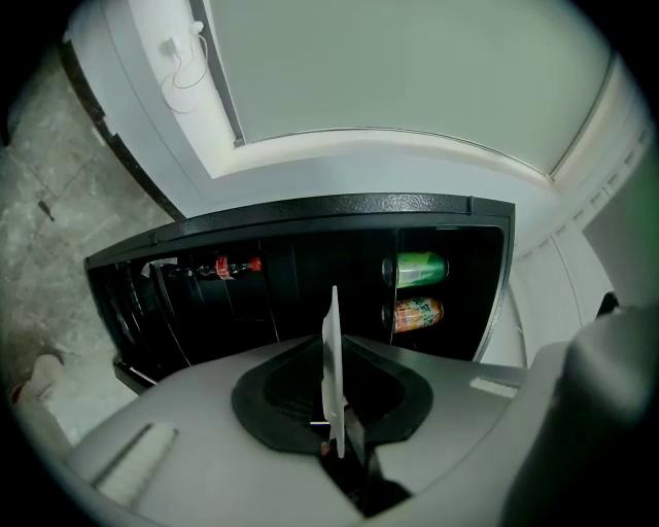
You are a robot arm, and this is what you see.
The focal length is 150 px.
### how far away is the spot at pixel [274, 128] from the camera in this shot
Use cm. Answer in a sentence.
It's 47.4 centimeters away.

### Give me the range from the camera to the cola bottle. Use cm. Answer in a sentence.
I'd say 29.4 centimeters.

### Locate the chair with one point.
I can't see the chair here.

### I want to know how far the spot at pixel [393, 250] is from the camera. Use cm. Answer in a sentence.
It's 22.5 centimeters away.

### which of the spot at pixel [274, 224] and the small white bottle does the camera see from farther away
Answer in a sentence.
I don't see a small white bottle.

